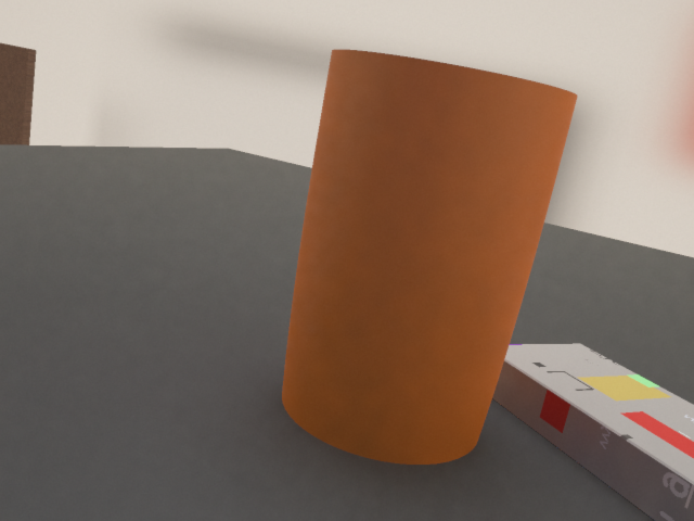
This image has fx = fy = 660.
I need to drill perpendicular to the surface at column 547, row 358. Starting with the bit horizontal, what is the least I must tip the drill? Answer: 90 deg
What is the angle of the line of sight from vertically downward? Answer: 77 deg
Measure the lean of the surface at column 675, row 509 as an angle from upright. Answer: 0 deg
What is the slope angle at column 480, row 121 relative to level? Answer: 90 deg
